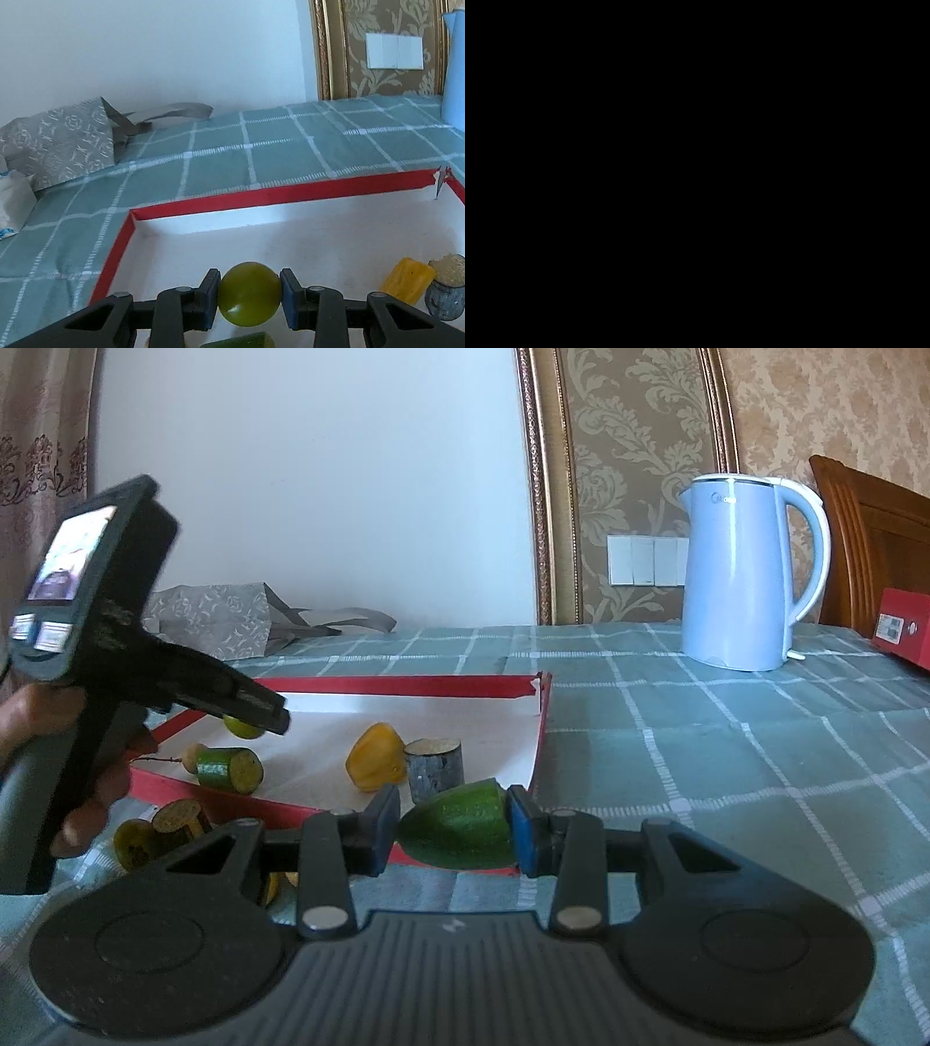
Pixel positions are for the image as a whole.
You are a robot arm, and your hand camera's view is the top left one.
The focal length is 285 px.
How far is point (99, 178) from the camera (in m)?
0.407
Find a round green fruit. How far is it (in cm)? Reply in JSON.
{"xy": [250, 294], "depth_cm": 12.8}
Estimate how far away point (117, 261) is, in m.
0.220
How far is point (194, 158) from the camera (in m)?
0.405
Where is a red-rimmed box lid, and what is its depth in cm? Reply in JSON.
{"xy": [215, 201], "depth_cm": 25.9}
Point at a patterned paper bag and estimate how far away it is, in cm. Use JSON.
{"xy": [51, 141], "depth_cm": 38.4}
